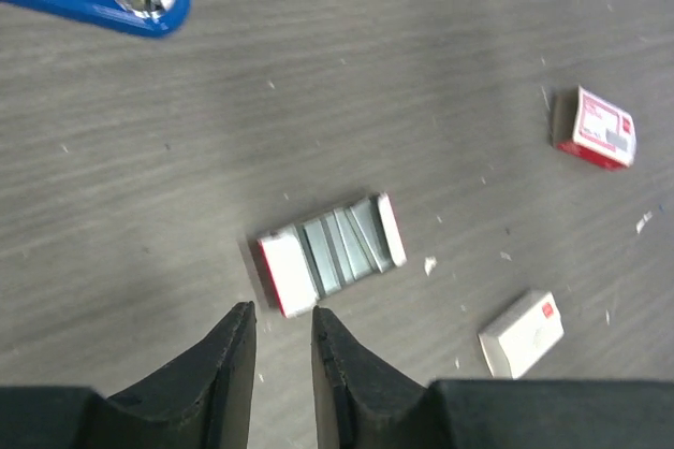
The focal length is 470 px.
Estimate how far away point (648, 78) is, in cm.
37.0
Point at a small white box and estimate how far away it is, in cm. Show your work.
Location: (525, 332)
Edge pixels: (488, 365), (555, 306)
Apparent size = √((555 − 488)² + (365 − 306)²) = 89 px
True size ≈ 5.7 cm
Depth = focal length × true size / apparent size = 470 × 5.7 / 89 = 30.1 cm
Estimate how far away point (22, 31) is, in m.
0.171
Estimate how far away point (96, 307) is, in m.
0.183
